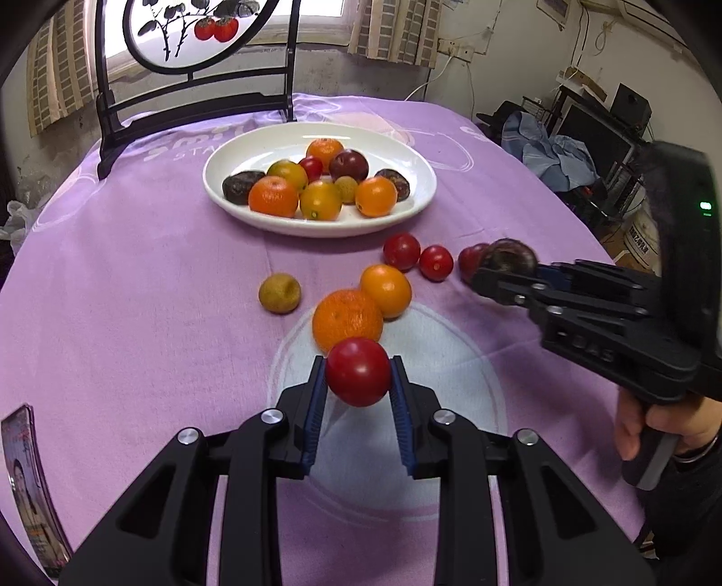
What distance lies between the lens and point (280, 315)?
0.191 m

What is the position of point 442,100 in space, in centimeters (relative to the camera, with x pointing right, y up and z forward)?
(39.6, 90.8, 100.1)

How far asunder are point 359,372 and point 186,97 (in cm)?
116.8

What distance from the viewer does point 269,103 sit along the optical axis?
0.377 meters

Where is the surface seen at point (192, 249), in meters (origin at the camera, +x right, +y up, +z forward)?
(-0.146, 0.042, 0.213)

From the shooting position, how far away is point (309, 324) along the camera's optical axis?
0.623 feet

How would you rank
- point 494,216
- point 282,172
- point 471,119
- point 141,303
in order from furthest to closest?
point 471,119
point 494,216
point 282,172
point 141,303

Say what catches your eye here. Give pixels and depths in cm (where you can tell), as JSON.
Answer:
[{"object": "red cherry tomato", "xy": [358, 371], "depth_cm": 10.5}, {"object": "kumquat", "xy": [386, 291], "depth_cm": 18.3}, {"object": "white plate", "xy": [406, 157], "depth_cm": 32.4}, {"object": "longan", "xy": [280, 293], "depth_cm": 17.7}, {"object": "monitor", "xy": [596, 131]}, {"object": "black wooden screen stand", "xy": [188, 109], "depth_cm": 33.1}]

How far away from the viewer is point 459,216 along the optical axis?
29.9cm

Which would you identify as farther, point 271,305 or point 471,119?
point 471,119

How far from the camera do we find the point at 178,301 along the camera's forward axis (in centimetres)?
18.1

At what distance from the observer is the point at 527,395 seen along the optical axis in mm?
176

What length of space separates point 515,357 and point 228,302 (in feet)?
0.748

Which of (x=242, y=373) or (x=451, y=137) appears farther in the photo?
(x=451, y=137)

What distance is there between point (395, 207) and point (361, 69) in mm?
994

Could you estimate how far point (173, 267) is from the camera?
0.198 meters

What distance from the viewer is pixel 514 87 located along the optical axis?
0.958 m

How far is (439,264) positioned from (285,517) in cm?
20.8
